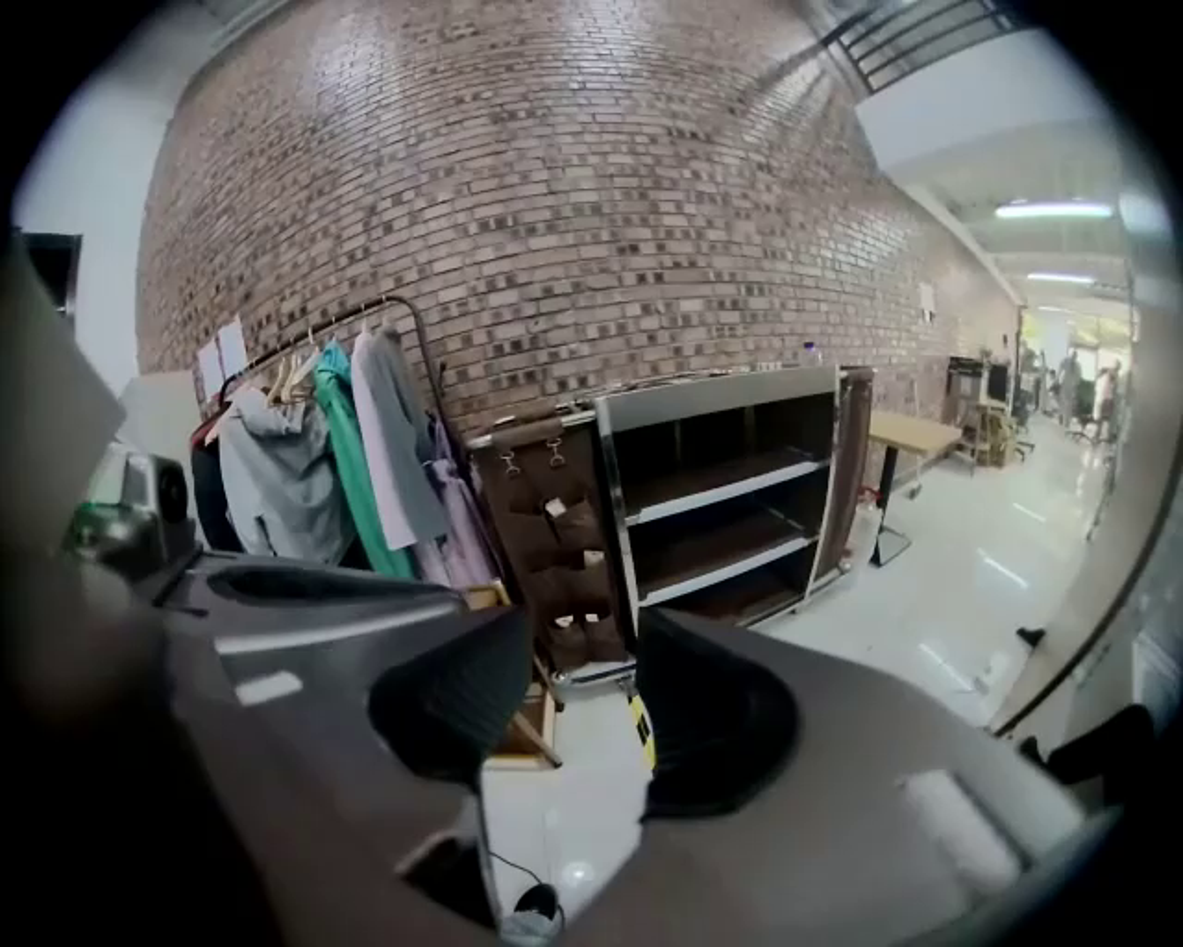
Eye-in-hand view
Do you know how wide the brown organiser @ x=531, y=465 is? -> It measures about 26.9 centimeters.
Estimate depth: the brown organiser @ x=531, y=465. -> Estimated at 63.7 centimeters.
